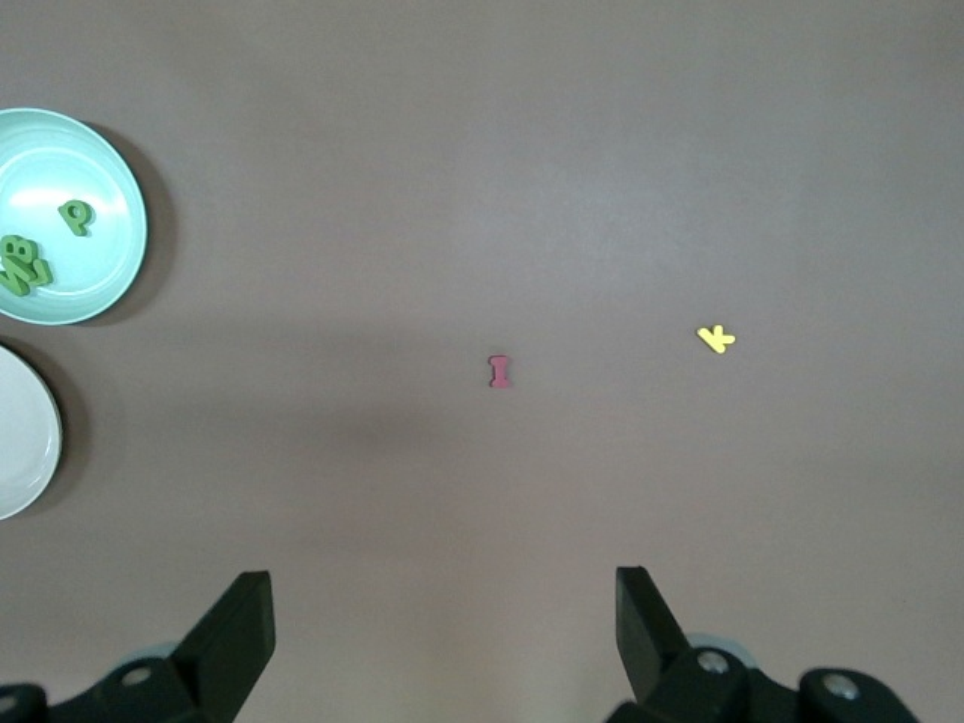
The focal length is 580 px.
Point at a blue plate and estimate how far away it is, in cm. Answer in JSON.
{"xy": [54, 161], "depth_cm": 55.5}
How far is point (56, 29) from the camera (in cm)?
54.1
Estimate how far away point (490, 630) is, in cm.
64.2
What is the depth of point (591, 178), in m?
0.563
